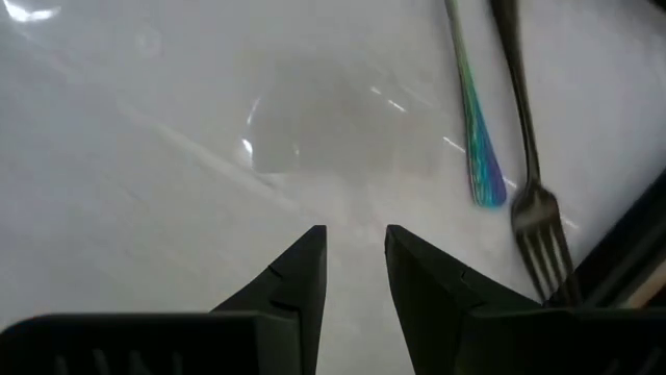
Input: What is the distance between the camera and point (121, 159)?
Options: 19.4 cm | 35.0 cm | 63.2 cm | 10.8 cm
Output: 19.4 cm
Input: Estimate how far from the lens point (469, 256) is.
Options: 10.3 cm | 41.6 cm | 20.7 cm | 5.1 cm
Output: 20.7 cm
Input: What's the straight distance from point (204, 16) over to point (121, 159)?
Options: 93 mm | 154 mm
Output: 93 mm
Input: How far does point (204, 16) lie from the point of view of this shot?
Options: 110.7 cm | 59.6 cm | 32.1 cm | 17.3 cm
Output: 17.3 cm
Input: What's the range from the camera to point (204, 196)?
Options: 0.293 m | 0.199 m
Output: 0.199 m
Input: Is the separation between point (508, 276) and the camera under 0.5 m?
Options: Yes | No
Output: Yes
